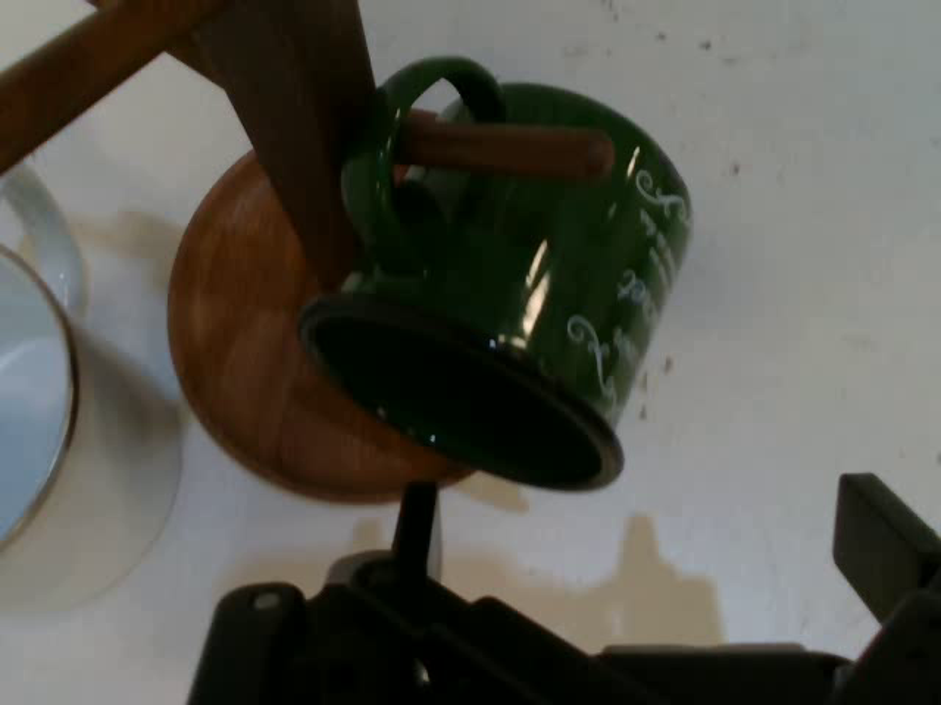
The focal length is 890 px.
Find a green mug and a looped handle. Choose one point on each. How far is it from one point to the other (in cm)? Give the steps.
Green mug: pixel (491, 323), depth ≈ 19.7 cm
Looped handle: pixel (24, 191), depth ≈ 30.7 cm
Offset across the image ≈ 16.5 cm
Depth offset = 30.7 − 19.7 = 11.0 cm
Total distance = √(offset across the image² + depth offset²) = √(16.5² + 11.0²) = 19.8 cm
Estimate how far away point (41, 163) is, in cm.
36.5
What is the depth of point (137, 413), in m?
0.287
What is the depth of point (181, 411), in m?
0.332
